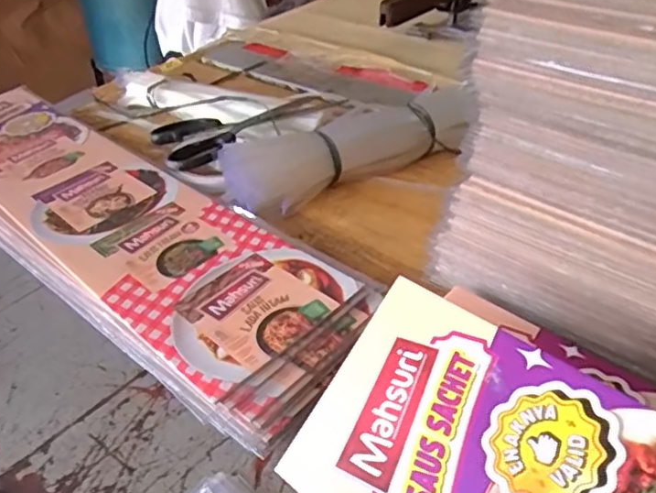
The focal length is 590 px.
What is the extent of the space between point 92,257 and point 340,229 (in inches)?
7.57

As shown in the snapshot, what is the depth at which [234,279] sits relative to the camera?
0.405m

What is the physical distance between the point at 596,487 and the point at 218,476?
181 millimetres

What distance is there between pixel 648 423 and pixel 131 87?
1.996ft

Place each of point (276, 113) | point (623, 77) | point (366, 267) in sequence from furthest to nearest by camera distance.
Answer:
point (276, 113)
point (366, 267)
point (623, 77)

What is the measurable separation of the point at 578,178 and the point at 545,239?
0.039 meters

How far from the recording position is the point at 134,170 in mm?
528

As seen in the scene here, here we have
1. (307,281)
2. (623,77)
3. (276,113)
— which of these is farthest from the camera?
(276,113)

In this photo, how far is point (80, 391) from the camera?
1.187ft

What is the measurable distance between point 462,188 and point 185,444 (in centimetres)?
22.4

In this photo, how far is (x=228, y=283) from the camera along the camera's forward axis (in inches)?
15.85

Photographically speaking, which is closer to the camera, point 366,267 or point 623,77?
point 623,77

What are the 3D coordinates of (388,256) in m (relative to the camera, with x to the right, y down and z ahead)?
(0.044, 0.007, 0.445)

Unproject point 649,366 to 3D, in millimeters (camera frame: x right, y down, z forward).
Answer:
(172, 65, 335)

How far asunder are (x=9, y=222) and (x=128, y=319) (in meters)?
0.195

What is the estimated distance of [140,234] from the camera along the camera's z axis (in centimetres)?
45.5

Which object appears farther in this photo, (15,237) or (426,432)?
(15,237)

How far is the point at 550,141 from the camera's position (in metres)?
0.319

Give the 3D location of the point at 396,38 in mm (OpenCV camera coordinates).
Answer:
(88, -275, 801)

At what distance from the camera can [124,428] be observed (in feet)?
1.116

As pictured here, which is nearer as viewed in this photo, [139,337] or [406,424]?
[406,424]

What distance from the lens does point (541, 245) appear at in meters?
0.345

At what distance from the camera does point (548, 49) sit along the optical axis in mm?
289
